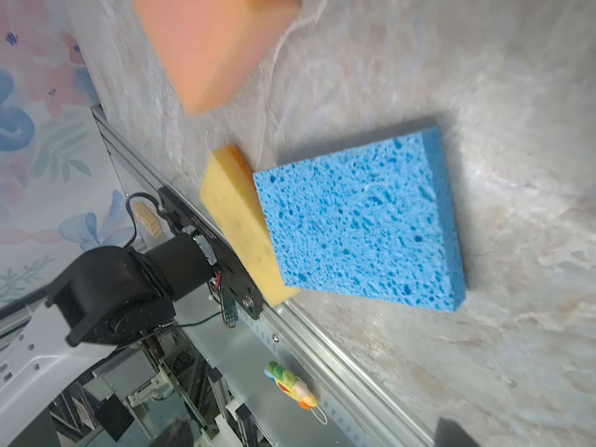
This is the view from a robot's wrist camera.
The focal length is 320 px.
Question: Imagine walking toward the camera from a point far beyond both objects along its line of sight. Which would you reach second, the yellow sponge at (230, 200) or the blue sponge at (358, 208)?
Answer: the blue sponge

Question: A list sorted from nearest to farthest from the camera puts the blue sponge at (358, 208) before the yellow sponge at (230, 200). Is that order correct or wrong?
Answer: correct

